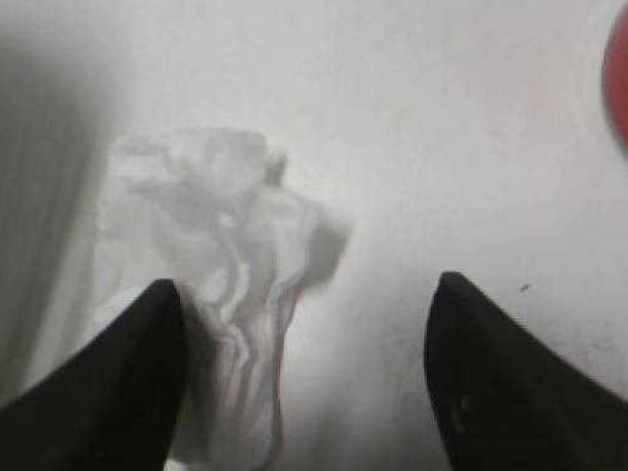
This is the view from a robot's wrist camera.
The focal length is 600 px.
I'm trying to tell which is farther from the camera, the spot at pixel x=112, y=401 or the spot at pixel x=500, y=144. spot at pixel x=500, y=144
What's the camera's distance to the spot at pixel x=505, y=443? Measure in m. 0.08
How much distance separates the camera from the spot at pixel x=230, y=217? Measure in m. 0.11
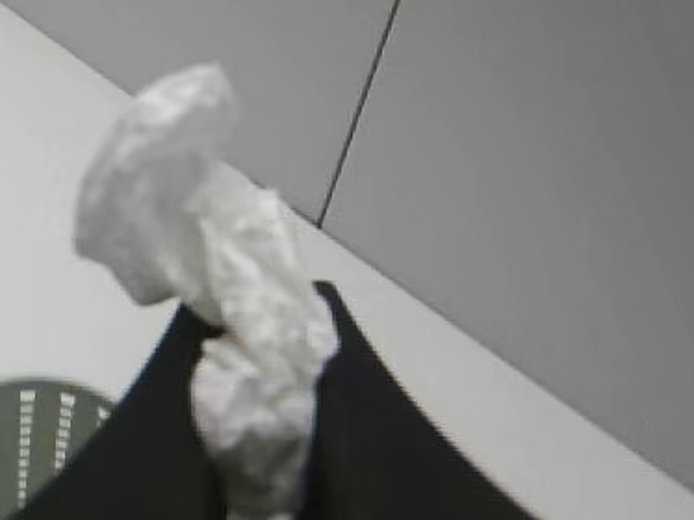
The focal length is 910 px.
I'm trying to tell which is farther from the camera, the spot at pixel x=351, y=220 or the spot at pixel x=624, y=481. spot at pixel x=351, y=220
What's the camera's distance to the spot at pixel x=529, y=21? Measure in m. 0.41
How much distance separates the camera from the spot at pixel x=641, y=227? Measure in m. 0.41
